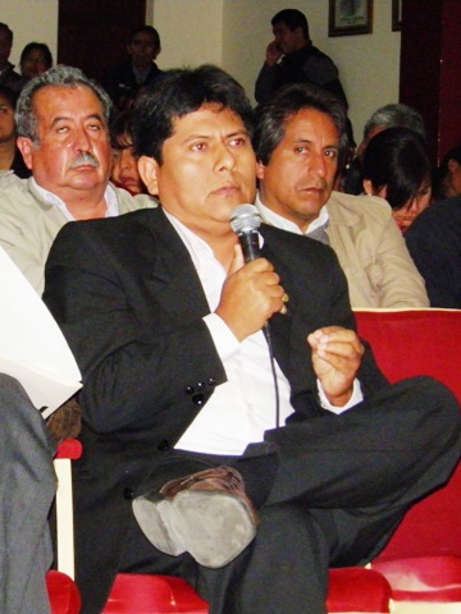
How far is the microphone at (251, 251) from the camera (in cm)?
424.3
